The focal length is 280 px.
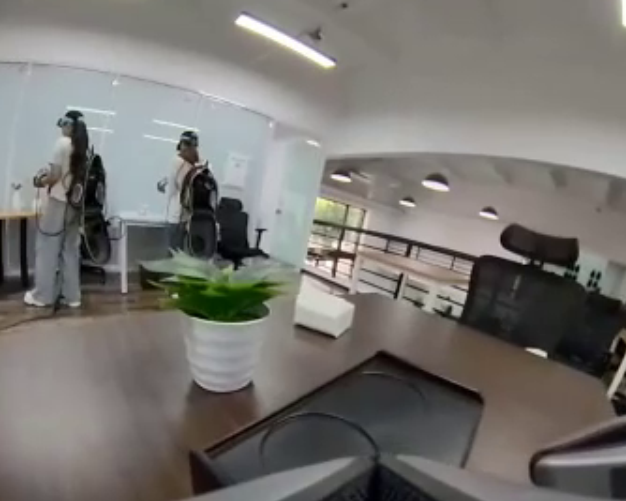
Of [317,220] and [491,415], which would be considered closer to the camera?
[491,415]

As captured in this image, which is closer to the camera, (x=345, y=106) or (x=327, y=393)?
(x=327, y=393)

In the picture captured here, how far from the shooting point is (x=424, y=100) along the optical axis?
3345 millimetres

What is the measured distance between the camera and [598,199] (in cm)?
270.2

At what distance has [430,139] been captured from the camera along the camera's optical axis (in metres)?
3.242

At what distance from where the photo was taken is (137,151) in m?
3.251

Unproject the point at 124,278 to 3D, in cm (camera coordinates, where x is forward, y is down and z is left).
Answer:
(264.6, 19.7, 187.4)

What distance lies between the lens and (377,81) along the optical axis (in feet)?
13.111

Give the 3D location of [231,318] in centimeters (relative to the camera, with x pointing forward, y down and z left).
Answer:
(32.7, 7.6, 9.7)

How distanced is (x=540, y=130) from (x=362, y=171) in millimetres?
3308

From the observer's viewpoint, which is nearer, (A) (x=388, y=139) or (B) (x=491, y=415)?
(B) (x=491, y=415)

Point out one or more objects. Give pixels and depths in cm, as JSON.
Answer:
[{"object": "box", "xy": [323, 308], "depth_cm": 54.3}]

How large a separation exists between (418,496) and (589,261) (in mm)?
4681

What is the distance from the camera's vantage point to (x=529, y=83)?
2.321 meters

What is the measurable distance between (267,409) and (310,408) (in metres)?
0.110

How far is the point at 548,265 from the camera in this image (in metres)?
0.991

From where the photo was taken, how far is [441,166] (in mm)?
4479

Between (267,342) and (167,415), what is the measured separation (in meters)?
0.227
